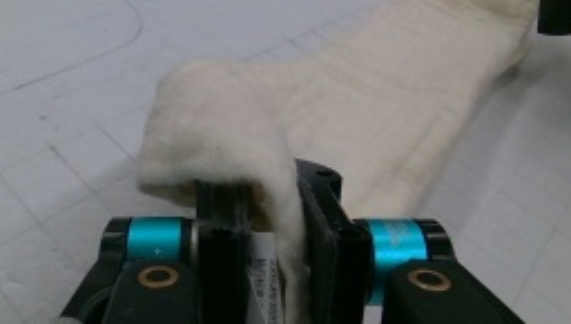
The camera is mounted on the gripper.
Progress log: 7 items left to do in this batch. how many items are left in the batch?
7 items
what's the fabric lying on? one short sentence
The fabric is lying on a white surface marked with thin lines.
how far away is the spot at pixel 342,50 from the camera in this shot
9.2 in
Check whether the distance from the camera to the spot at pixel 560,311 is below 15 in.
yes
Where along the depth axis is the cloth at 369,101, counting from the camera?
8.5 in
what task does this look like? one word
Folding
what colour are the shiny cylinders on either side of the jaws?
Teal blue
